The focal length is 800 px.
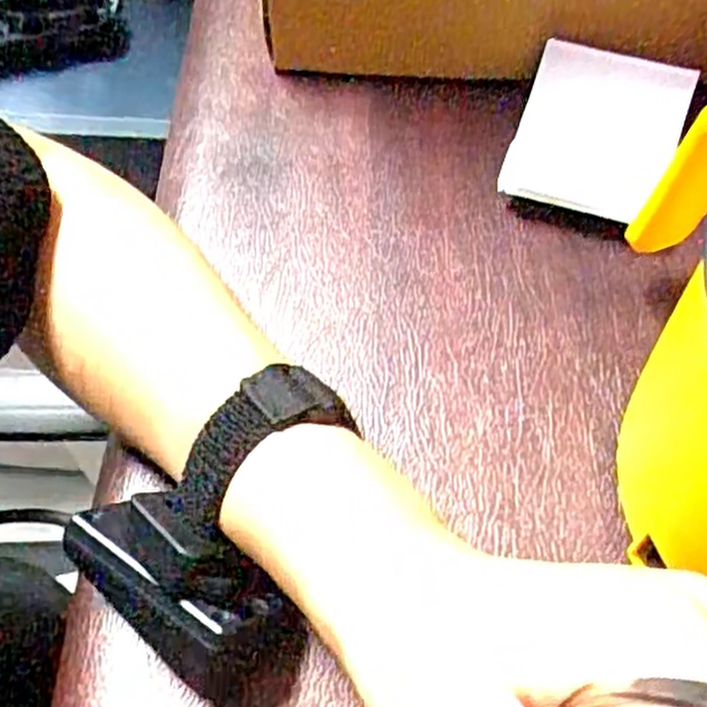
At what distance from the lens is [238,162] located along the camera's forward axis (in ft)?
1.296

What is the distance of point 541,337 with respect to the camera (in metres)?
0.341

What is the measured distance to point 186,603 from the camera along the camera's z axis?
0.236m

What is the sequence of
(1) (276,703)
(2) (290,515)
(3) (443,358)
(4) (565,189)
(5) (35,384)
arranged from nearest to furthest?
(2) (290,515) → (1) (276,703) → (3) (443,358) → (4) (565,189) → (5) (35,384)

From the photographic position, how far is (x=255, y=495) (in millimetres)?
224

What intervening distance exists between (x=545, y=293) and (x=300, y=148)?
14.2 centimetres

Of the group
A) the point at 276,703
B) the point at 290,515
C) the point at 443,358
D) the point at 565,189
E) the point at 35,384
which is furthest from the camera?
the point at 35,384

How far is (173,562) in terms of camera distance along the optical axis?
0.791ft

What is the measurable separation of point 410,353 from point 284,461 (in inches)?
4.69

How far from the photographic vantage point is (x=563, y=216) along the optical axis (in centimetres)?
36.8

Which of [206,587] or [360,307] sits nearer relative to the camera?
[206,587]

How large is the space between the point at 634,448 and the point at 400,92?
235 millimetres

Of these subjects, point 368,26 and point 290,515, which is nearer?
point 290,515

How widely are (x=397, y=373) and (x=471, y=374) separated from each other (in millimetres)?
30

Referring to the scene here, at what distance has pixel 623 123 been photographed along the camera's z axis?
36.3 centimetres

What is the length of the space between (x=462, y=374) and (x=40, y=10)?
0.425 meters

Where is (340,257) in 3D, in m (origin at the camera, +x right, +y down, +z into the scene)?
(-0.006, -0.044, 0.361)

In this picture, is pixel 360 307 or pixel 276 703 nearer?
pixel 276 703

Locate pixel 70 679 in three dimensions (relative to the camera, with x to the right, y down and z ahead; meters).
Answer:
(-0.094, 0.108, 0.267)

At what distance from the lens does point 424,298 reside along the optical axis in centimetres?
34.9

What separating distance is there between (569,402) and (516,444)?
0.102ft

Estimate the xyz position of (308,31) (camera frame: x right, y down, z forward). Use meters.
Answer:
(-0.026, -0.182, 0.448)

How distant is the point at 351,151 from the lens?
39.6 cm
